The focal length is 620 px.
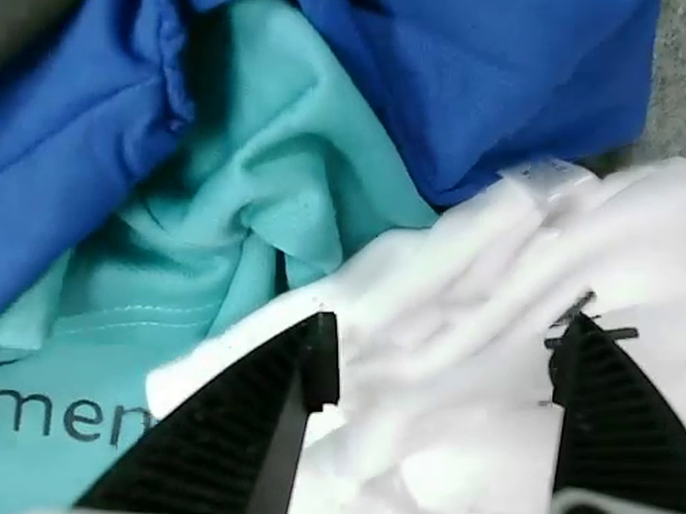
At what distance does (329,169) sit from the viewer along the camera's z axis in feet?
0.403

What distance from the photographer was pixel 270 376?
10.9cm

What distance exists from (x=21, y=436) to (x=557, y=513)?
0.160 metres

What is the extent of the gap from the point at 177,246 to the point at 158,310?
0.070ft

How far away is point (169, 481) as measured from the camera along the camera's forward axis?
3.40 inches

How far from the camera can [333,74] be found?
0.358 feet

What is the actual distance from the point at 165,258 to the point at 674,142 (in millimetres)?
141

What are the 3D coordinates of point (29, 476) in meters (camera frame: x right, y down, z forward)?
(-0.090, 0.063, 0.186)

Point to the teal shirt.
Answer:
(257,183)

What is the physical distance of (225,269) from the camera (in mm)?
138

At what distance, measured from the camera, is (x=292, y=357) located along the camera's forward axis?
11.5 centimetres

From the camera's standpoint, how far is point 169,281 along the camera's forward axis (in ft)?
0.456

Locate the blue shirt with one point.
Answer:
[487, 47]

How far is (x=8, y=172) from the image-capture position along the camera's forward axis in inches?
4.48

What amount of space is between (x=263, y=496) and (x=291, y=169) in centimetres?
5.5

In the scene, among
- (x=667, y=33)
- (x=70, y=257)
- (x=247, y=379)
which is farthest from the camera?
(x=667, y=33)

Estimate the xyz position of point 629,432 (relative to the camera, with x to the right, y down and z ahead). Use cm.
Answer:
(4.2, 2.6, 9.2)

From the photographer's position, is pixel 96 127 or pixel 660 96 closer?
pixel 96 127

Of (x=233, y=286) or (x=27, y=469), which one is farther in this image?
(x=27, y=469)
